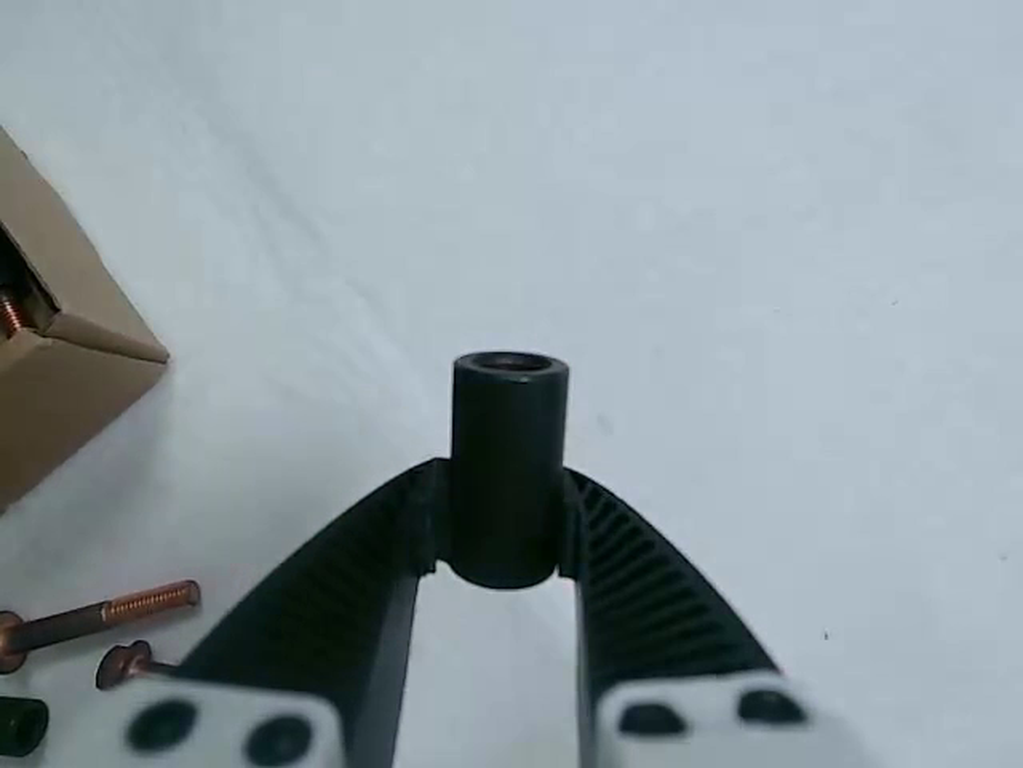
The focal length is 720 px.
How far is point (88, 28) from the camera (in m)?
0.283
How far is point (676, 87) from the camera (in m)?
0.257
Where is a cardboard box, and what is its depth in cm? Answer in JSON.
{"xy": [56, 394], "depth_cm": 22.5}
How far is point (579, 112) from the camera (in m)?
0.260
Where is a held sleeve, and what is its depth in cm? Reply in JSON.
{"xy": [509, 442], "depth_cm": 12.3}
